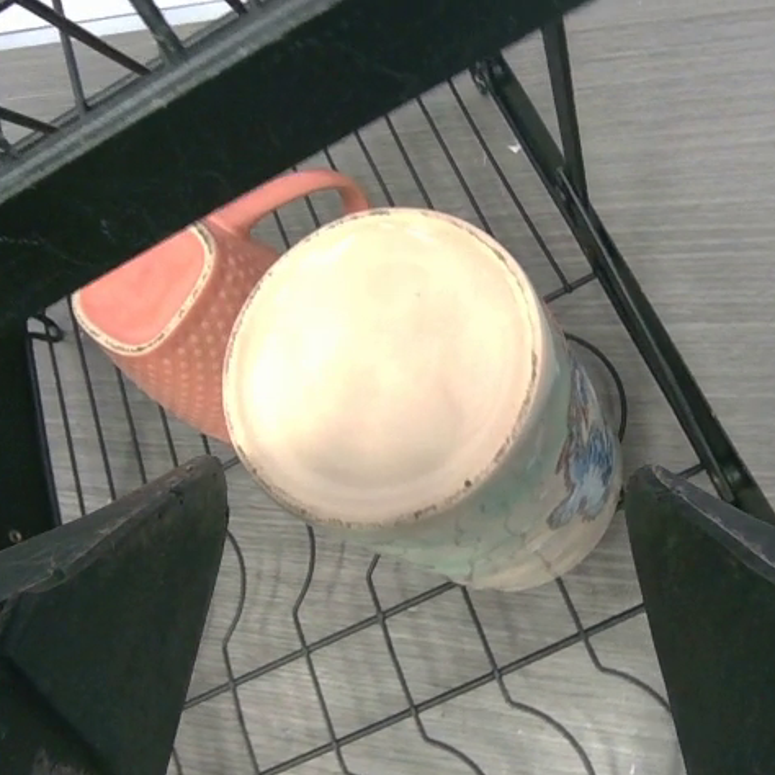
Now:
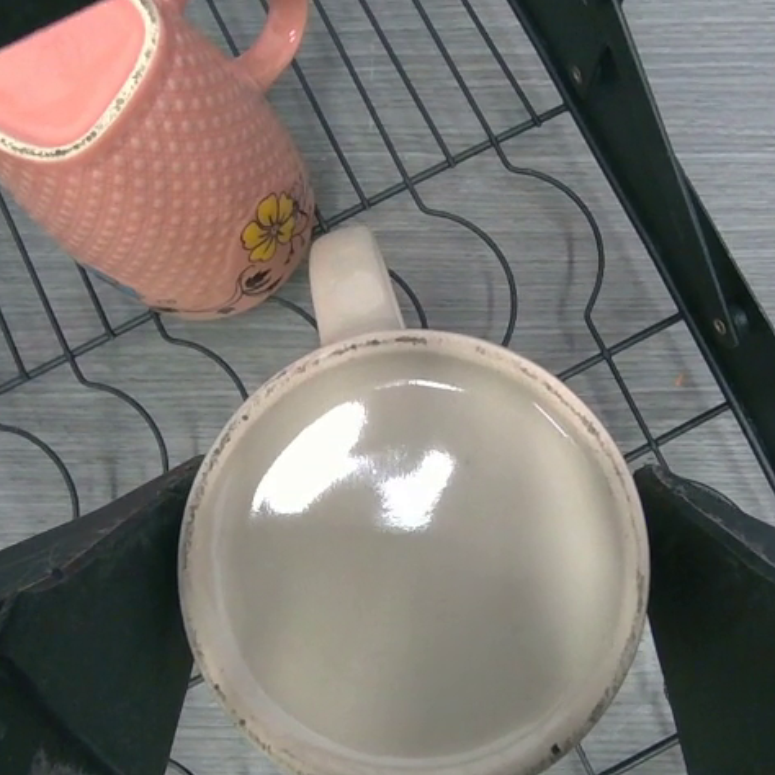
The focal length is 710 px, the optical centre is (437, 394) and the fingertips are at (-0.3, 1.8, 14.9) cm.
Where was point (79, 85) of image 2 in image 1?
[158, 300]
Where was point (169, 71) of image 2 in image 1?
[220, 285]
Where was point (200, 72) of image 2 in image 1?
[248, 282]
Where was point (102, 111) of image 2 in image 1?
[170, 318]
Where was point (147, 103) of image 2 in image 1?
[203, 310]
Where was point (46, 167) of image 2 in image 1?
[133, 359]
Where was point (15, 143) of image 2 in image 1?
[115, 343]
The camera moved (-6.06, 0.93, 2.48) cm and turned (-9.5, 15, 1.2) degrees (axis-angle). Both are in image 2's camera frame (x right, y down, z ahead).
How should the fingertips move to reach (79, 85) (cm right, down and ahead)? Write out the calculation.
Match in image 1: (158, 300)
Lens distortion: small
Without the rotation = (158, 300) rotated by (9.5, -15, -1.2) degrees = (-109, 159)
Shift in x = -109 - 79 = -188 px
Pixels from centre = -109 - 437 = -546 px
Depth = (focal length * move right - pixels from centre * move ahead) / shift = (710 * (-6.06) - (-546) * 2.48) / (-188) = (-4302.6 - (-1354.08)) / (-188) = -2948.52 / (-188) = 15.7 cm
Right of the camera = (x - centre x) * depth / focal length = (79 - 437) * 15.7 / 710 = -7.9 cm
Down from the camera = (y - centre y) * depth / focal length = (85 - 394) * 15.7 / 710 = -6.8 cm
Offset = (right, down, depth) - fingertips = (-7.9, -6.8, 15.7) - (-0.3, 1.8, 14.9) = (-7.6, -8.6, 0.8) cm
Between the fingers? no
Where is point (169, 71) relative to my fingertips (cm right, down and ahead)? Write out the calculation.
Match in image 1: (220, 285)
Lens distortion: small
Without the rotation = (220, 285) rotated by (9.5, -15, -1.2) degrees = (-27, 144)
Shift in x = -27 - 169 = -196 px
Pixels from centre = -27 - 437 = -464 px
Depth = (focal length * move right - pixels from centre * move ahead) / shift = (710 * (-6.06) - (-464) * 2.48) / (-196) = (-4302.6 - (-1150.72)) / (-196) = -3151.88 / (-196) = 16.1 cm
Right of the camera = (x - centre x) * depth / focal length = (169 - 437) * 16.1 / 710 = -6.1 cm
Down from the camera = (y - centre y) * depth / focal length = (71 - 394) * 16.1 / 710 = -7.3 cm
Offset = (right, down, depth) - fingertips = (-6.1, -7.3, 16.1) - (-0.3, 1.8, 14.9) = (-5.8, -9.1, 1.2) cm
Between the fingers? no
